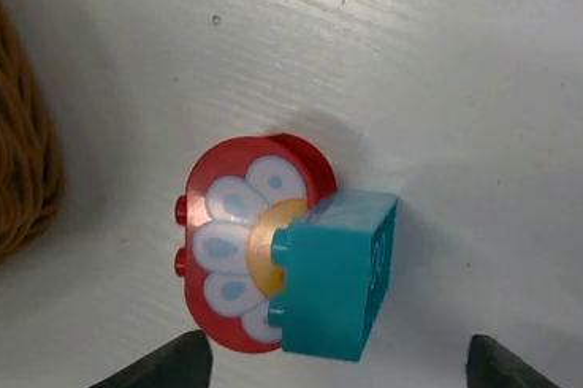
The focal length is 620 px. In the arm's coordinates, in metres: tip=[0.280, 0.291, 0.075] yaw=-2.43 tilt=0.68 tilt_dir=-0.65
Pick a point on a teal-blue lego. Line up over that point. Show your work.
Teal-blue lego: at (336, 247)
Spot straight below the gripper: (335, 349)
Offset right in the picture ~ 0.001 m
Offset up in the picture ~ 0.026 m
Picture right, in the arm's axes = (cos(yaw), sin(yaw)) = (cos(-2.43), sin(-2.43)) = (-0.757, -0.653)
Picture up, in the arm's axes = (-sin(yaw), cos(yaw)) = (0.653, -0.757)
Move = offset right * picture right + offset up * picture up = 0.001 * (-0.757, -0.653) + 0.026 * (0.653, -0.757) = (0.016, -0.020) m
New position = tip + move = (0.280, 0.291) + (0.016, -0.020) = (0.296, 0.271) m
Distance to move = sqrt(0.016**2 + (-0.020)**2) = 0.026 m
Lined up before moving (within 0.02 m)? 0.026 >= 0.02, so no
